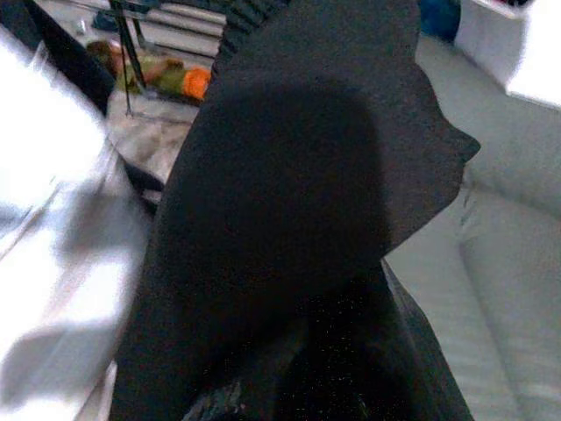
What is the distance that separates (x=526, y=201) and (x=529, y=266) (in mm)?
158

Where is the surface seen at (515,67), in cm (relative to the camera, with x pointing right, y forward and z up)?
(38.7, 58.4, 23.1)

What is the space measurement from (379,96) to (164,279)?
1.84 inches

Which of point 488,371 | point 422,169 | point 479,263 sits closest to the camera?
point 422,169

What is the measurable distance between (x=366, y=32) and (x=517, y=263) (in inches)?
23.29

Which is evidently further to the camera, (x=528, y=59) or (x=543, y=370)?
(x=528, y=59)

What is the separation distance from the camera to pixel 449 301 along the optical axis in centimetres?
43.9

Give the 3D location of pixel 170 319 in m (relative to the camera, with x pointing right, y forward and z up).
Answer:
(-0.019, 0.061, -0.020)

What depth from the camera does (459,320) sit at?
423 mm

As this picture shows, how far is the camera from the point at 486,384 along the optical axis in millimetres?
373

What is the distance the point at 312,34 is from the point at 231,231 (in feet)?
0.116

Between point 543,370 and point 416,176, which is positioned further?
point 543,370

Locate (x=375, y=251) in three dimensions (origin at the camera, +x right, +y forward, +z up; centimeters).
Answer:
(1.5, 5.7, -0.7)

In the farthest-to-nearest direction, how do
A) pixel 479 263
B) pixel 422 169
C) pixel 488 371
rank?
pixel 479 263
pixel 488 371
pixel 422 169

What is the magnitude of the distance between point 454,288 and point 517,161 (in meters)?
0.291

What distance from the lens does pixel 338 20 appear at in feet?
0.197

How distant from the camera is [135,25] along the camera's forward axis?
1.060m

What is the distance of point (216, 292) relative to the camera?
59 mm

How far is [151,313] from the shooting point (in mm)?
63

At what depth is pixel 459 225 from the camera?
55.7cm

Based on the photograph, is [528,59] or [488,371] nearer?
[488,371]

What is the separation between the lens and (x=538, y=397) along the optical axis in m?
0.387
